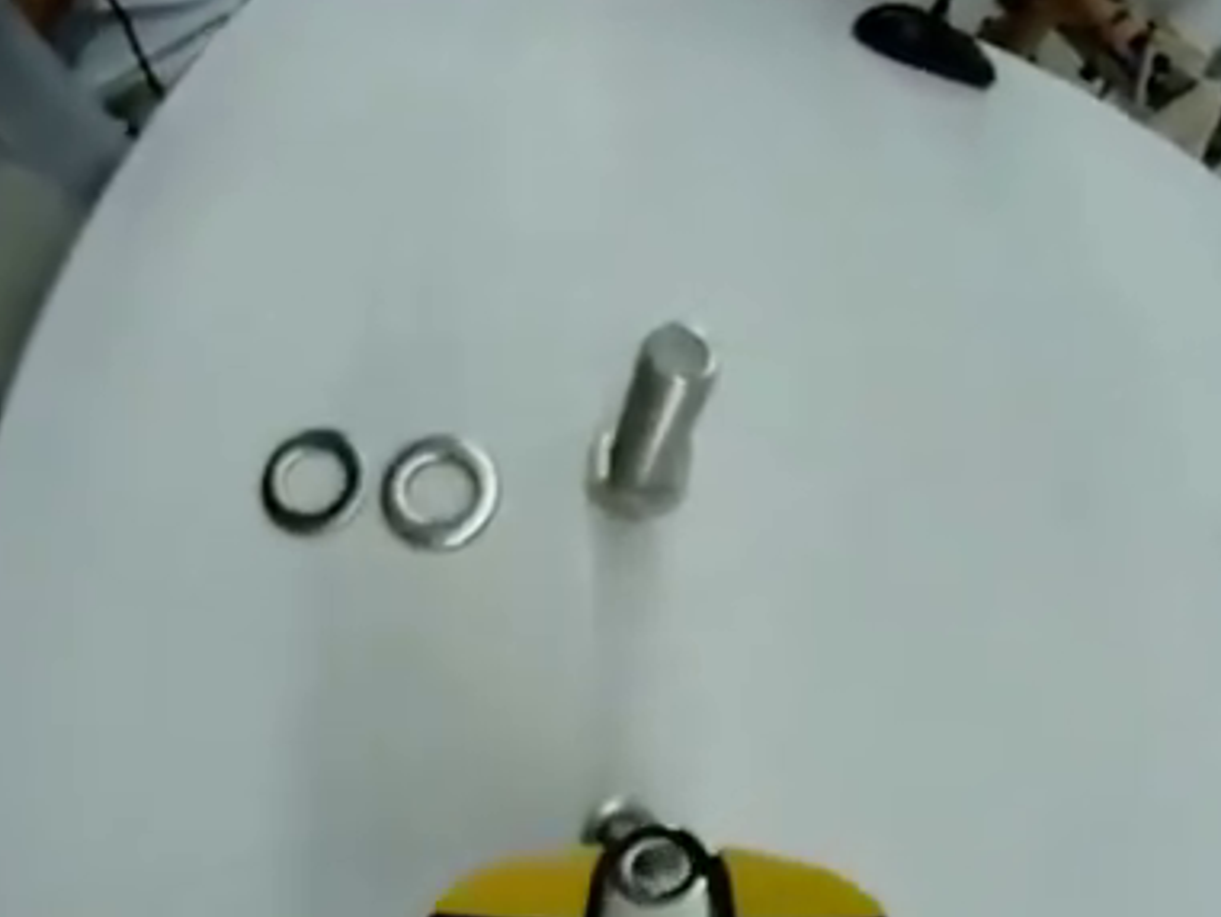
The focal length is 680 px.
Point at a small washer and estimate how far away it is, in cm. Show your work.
Position in the image: (434, 533)
Endpoints: (382, 493), (498, 493)
Span in the image = 498 - 382 = 116 px
Physical span: about 3.5 cm
Distance = focal length * physical span / span in the image = 680 * 3.5 / 116 = 20.5 cm
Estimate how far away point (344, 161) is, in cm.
23.6
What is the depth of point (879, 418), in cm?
23.2
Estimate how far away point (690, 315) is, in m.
0.23
